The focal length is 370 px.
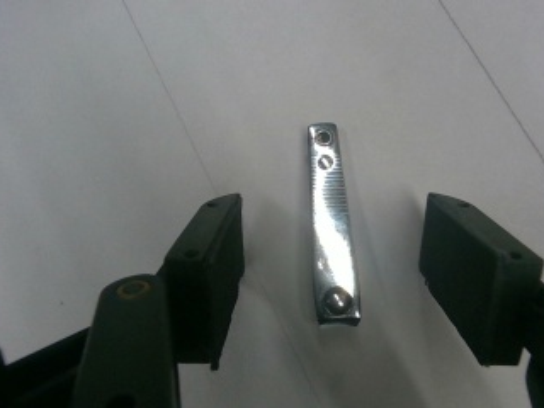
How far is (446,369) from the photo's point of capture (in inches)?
3.95

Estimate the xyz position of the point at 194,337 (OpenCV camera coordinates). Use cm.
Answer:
(-1.4, 2.4, 6.8)

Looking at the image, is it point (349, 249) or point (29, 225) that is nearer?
point (349, 249)

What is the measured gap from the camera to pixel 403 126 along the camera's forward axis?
11.1 cm

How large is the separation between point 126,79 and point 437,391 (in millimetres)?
134

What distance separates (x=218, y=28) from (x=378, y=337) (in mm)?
109

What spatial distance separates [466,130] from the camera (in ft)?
0.358

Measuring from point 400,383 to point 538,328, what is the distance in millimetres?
51

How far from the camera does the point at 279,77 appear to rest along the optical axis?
118 mm

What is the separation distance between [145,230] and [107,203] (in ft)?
0.049

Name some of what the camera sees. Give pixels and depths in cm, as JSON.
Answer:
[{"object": "metal nail clipper", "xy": [332, 225], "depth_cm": 10.1}]

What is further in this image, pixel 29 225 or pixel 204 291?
pixel 29 225

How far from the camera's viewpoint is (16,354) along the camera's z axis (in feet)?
0.374

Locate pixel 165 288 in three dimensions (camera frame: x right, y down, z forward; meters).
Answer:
(-0.018, 0.014, 0.064)

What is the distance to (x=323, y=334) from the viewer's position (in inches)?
4.15

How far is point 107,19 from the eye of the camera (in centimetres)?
12.7

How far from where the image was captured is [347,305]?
0.093m

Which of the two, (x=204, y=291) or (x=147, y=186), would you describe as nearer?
(x=204, y=291)
